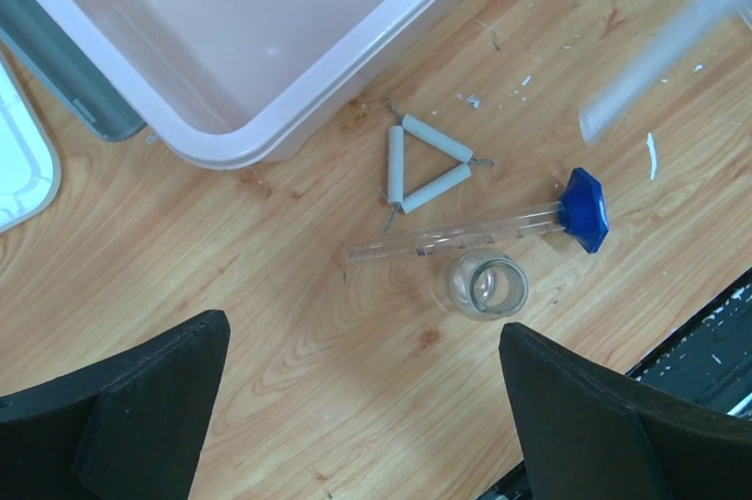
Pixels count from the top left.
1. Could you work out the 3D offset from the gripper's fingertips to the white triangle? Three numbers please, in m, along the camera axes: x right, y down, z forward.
[0.045, -0.093, 0.193]
